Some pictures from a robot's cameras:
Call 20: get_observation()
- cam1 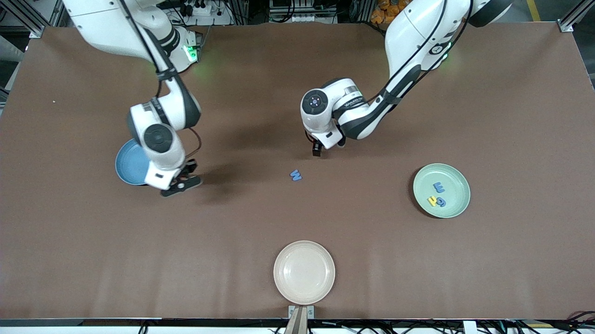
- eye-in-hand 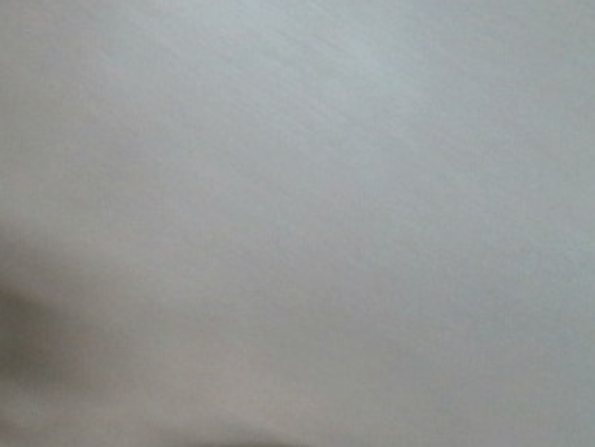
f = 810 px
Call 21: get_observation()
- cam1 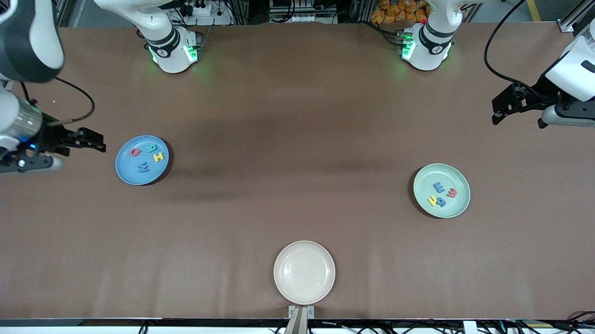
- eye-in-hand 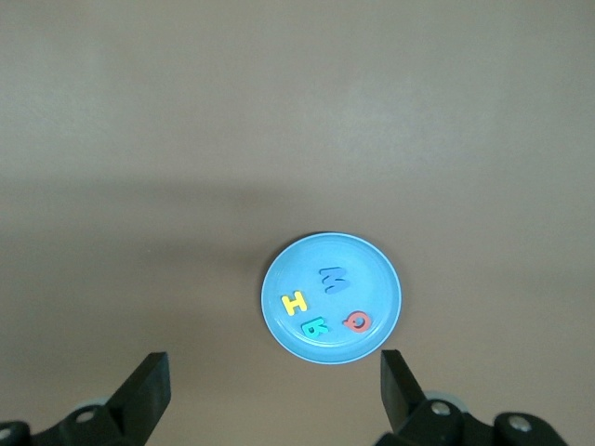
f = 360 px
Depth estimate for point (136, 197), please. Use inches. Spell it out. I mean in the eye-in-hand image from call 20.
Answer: eight inches
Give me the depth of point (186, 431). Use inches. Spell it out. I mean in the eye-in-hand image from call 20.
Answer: nine inches
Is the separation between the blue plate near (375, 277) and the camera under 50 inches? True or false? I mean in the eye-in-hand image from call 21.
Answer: true
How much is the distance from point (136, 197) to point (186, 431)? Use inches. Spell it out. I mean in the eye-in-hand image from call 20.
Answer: three inches
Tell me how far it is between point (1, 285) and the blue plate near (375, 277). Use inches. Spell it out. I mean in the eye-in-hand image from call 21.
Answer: twenty-two inches
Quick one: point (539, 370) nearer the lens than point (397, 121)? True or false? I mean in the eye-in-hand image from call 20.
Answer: false
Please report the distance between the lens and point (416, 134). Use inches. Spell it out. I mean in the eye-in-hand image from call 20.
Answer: nine inches
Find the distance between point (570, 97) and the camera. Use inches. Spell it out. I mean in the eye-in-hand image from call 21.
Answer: eighteen inches
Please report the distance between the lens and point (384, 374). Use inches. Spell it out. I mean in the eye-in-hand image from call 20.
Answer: ten inches
